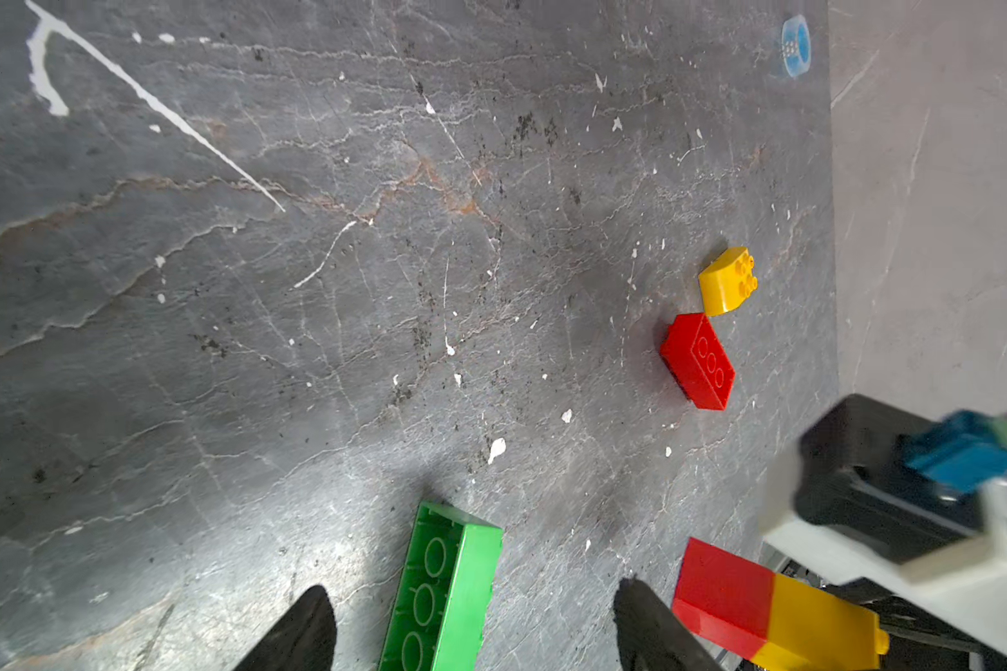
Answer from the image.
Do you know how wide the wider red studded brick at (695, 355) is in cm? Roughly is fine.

4 centimetres

